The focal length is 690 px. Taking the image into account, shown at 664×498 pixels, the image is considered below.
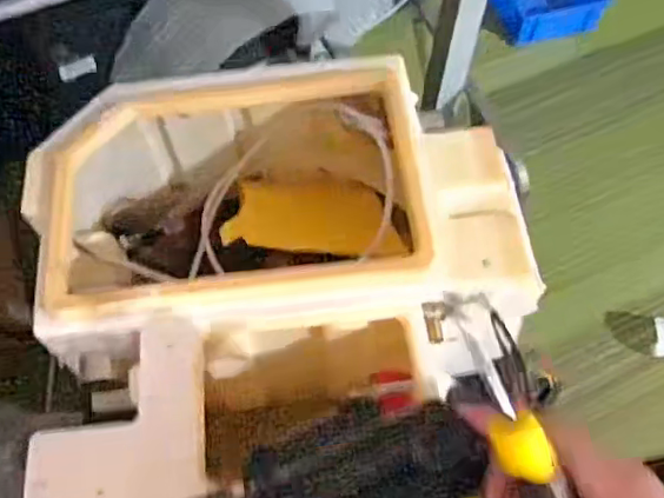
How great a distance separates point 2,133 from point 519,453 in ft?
4.033

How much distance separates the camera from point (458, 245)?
53.3 cm

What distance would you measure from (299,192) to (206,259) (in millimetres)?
131

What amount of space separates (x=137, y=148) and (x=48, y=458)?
37.4 cm

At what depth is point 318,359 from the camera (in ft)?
1.817

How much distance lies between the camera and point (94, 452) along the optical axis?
18.26 inches

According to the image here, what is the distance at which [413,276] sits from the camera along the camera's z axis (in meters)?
0.519

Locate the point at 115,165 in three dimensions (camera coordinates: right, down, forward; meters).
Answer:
(-0.235, -0.091, 0.740)

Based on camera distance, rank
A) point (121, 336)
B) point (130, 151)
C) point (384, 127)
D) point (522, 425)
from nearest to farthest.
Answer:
point (522, 425) < point (121, 336) < point (384, 127) < point (130, 151)

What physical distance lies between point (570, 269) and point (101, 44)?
109.9 cm

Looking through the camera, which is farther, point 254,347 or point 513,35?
point 513,35

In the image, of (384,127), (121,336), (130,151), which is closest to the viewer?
(121,336)

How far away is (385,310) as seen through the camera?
20.65 inches

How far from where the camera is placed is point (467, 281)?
53.1 cm

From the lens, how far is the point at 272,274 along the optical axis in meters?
0.528

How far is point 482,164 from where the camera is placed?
0.564 meters

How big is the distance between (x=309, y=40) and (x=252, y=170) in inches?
25.32

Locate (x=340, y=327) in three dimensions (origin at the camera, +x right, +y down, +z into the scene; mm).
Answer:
(7, 62, 538)

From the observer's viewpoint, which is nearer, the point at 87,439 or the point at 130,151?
the point at 87,439

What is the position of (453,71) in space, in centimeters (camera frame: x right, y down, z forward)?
(15.5, -22.7, 87.9)

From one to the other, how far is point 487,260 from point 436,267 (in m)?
0.041

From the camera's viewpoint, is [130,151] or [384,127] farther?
[130,151]

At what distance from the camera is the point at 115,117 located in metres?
0.599
